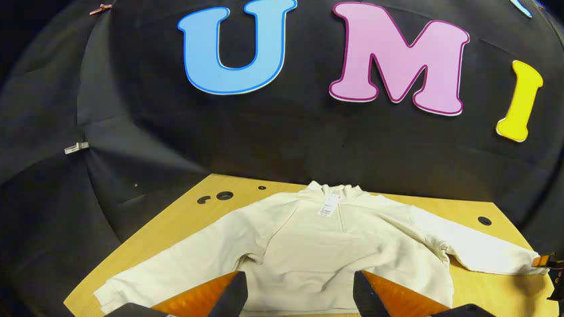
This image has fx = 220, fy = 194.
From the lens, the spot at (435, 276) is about 26.8 centimeters away.
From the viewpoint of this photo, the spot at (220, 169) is 76.0 centimeters away.
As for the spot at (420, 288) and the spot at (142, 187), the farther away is the spot at (142, 187).
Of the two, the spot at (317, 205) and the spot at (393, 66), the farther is the spot at (317, 205).
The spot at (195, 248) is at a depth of 42.4 centimeters.
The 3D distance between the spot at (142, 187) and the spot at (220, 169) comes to 34.4 centimeters.
